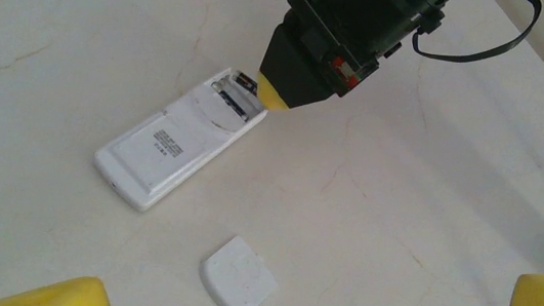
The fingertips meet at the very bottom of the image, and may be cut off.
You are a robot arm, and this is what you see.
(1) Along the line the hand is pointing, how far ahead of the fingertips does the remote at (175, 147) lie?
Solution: That'd be 0.205 m.
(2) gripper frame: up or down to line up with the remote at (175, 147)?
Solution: You'd move down.
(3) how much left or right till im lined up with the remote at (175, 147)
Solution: Just about 0.100 m left.
